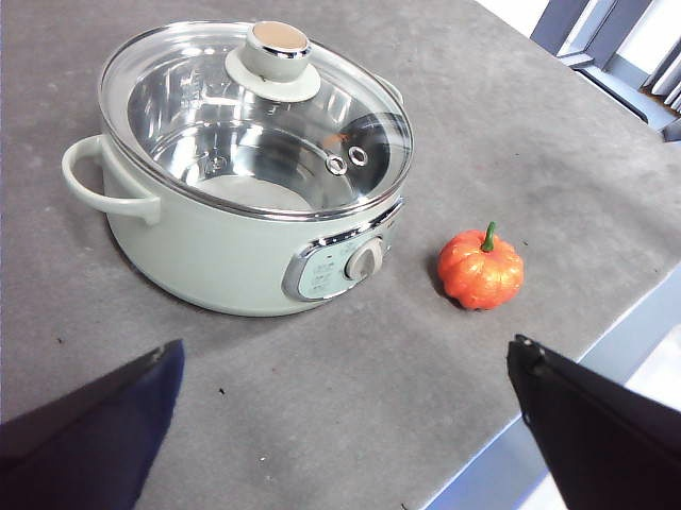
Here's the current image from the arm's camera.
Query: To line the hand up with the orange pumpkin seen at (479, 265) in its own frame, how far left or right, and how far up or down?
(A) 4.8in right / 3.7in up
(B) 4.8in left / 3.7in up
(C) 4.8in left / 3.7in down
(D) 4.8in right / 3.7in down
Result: D
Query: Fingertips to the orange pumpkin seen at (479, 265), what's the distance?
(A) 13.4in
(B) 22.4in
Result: A
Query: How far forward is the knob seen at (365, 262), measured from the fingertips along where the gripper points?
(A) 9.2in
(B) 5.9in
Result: A
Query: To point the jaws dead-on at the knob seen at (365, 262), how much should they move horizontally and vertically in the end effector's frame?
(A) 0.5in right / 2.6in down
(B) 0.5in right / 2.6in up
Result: A
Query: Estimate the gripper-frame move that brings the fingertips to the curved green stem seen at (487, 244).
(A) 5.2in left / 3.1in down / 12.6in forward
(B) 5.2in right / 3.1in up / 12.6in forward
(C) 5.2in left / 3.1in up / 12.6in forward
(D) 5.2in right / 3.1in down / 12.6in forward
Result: D
